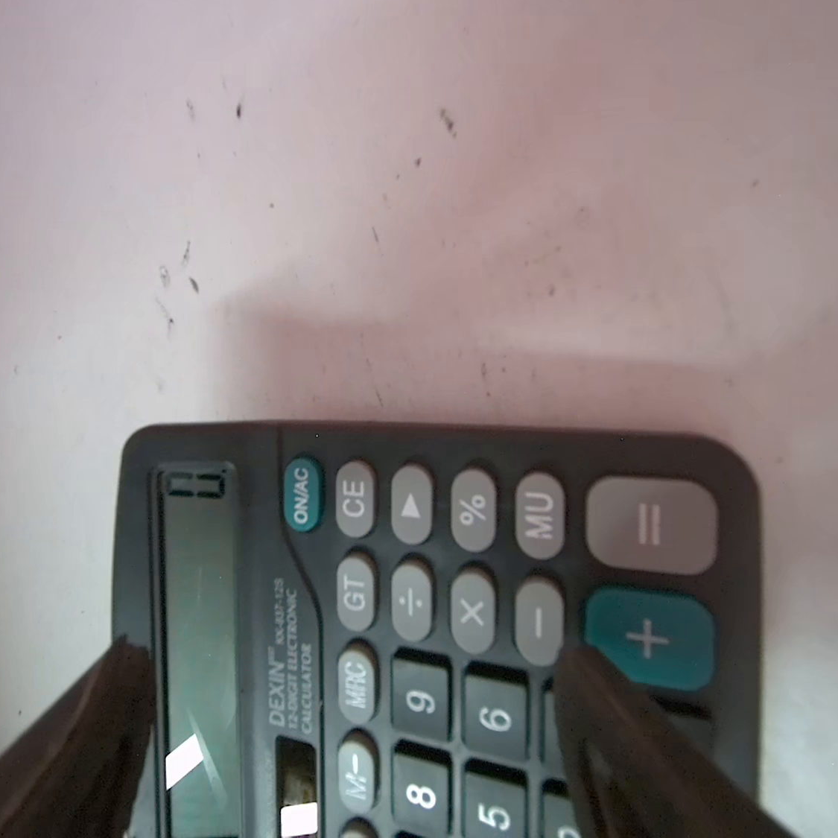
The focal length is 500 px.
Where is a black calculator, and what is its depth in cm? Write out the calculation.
Position in the image: (446, 564)
Edge pixels: (110, 629), (760, 629)
Apparent size = 760 - 110 = 650 px
Physical size ≈ 15.2 cm
Depth = focal length × physical size / apparent size = 500 × 15.2 / 650 = 11.7 cm
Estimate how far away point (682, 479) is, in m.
0.092
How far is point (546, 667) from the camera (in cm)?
10.1
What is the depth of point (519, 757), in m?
0.102
